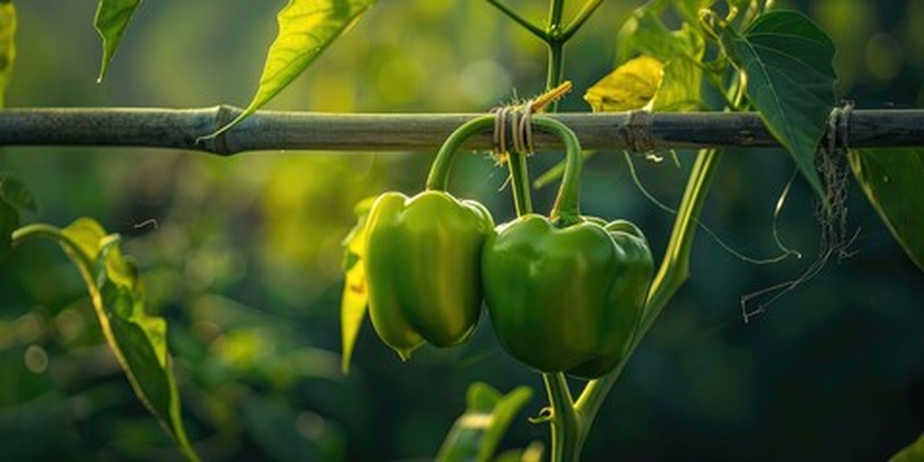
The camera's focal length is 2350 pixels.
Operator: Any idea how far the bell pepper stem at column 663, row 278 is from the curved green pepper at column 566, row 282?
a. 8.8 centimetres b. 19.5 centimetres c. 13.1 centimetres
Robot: b
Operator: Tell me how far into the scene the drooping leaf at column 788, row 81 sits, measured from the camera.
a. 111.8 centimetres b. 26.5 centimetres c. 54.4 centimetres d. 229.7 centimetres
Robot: a
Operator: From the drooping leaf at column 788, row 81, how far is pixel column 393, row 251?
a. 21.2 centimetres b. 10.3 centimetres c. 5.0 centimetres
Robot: a
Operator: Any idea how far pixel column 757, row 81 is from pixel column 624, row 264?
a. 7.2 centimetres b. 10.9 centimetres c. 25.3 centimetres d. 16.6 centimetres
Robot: b
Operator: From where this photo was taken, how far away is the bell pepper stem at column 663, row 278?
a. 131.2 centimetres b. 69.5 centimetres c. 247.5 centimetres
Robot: a
